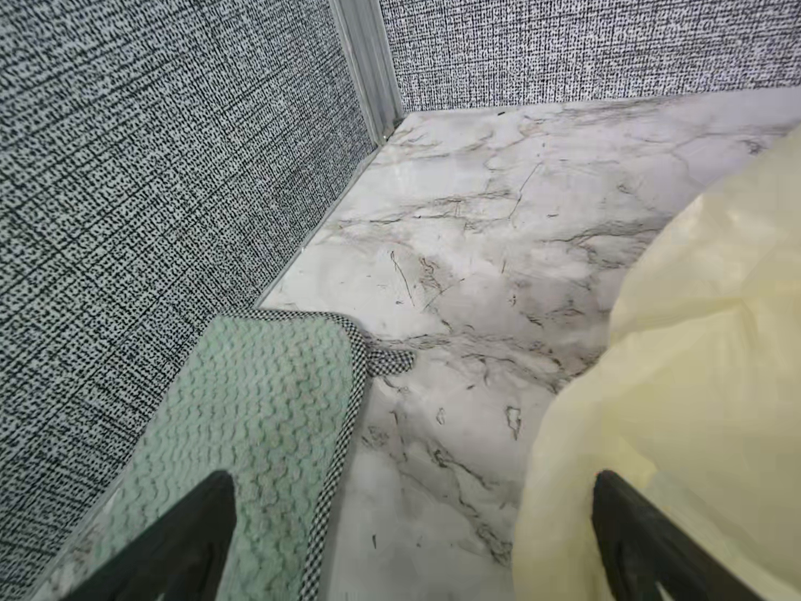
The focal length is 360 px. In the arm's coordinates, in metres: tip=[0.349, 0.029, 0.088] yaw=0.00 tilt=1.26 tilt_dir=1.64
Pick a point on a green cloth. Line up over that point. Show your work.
Green cloth: pixel (267, 401)
Where the gripper would land: (448, 557)
Error right in the image ≈ -0.093 m
Error up in the image ≈ 0.068 m
Image right, in the arm's axes = (cos(yaw), sin(yaw)) = (cos(0.00), sin(0.00)) = (1.000, 0.000)
Image up, in the arm's axes = (-sin(yaw), cos(yaw)) = (0.000, 1.000)
Move = error right × image right + error up × image up = -0.093 × (1.000, 0.000) + 0.068 × (0.000, 1.000) = (-0.093, 0.068) m
New position = tip + move = (0.349, 0.029) + (-0.093, 0.068) = (0.256, 0.097) m
Distance to move = √((-0.093)² + 0.068²) = 0.115 m
Already lined up (within 0.02 m)? 0.115 ≥ 0.02, so no
